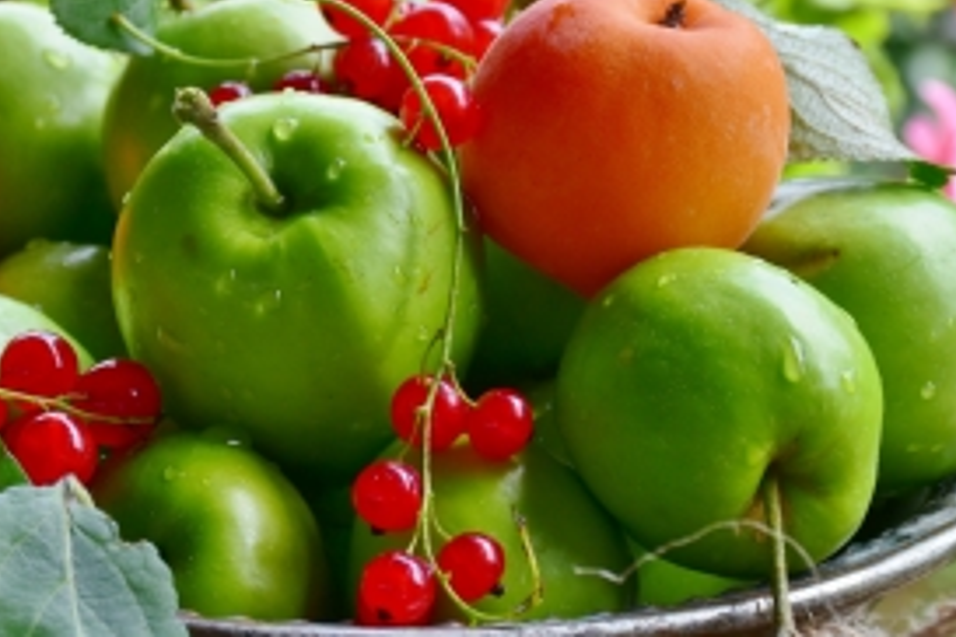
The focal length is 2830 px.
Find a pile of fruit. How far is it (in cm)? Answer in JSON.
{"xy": [355, 299], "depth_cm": 40.9}
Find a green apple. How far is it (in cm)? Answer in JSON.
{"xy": [295, 278], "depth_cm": 40.9}
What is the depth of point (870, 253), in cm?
43.2
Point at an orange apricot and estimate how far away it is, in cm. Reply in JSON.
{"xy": [625, 127], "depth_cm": 41.6}
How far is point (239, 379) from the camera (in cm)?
41.3
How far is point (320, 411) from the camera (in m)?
0.416
